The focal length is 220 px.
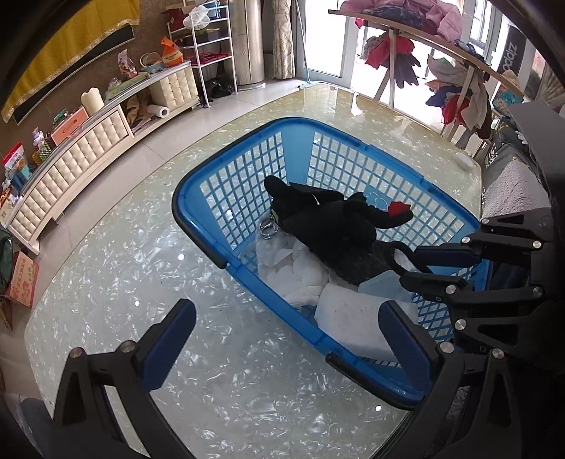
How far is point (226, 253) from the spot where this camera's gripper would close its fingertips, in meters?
0.043

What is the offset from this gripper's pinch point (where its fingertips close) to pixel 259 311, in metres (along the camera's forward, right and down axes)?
(0.106, -0.029, 0.052)

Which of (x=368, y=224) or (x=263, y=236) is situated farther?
(x=263, y=236)

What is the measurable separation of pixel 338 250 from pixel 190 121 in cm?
147.1

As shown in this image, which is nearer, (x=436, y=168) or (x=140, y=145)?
(x=436, y=168)

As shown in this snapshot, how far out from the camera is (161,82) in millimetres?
965

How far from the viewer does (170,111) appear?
116.5 cm

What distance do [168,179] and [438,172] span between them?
0.540 meters

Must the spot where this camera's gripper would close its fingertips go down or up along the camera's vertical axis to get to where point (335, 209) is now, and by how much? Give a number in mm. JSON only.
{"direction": "up", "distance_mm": 59}

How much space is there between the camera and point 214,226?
0.672 ft

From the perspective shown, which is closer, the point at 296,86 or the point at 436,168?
the point at 436,168

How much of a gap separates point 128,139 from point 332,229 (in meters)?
1.474

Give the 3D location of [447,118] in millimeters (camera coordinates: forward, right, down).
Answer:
(567, 632, -455)

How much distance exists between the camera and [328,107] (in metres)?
0.478

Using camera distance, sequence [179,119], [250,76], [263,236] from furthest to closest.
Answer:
[250,76]
[179,119]
[263,236]

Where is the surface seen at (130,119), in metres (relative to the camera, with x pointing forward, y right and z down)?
(1.045, -1.059, -0.804)

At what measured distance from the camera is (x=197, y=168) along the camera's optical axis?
174 mm

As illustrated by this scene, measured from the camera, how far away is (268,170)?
23.8 centimetres

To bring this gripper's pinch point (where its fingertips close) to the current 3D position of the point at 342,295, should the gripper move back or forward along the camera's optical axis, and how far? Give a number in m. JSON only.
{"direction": "forward", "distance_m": 0.042}

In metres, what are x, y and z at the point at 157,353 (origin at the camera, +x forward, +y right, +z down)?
(0.064, -0.049, 0.045)

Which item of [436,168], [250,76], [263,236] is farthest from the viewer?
[250,76]

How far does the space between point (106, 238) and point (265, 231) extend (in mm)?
294

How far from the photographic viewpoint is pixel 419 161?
1.222 ft

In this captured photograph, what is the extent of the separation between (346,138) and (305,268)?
0.441ft

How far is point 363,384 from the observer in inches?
3.60

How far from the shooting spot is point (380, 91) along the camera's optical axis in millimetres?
711

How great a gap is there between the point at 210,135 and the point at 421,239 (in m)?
0.440
